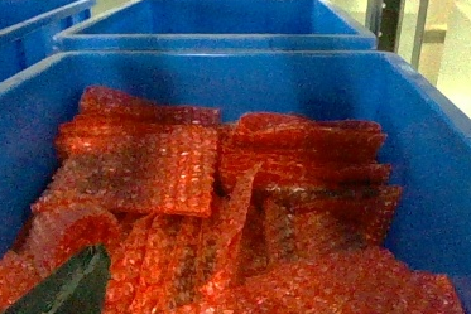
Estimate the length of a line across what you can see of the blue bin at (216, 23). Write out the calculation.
Real size ~ 34.6 cm
Edge pixels: (82, 23), (356, 23)
Size in the image = 356 - 82 = 274 px
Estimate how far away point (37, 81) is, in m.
0.441
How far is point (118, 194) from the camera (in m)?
0.386
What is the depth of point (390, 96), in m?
0.464
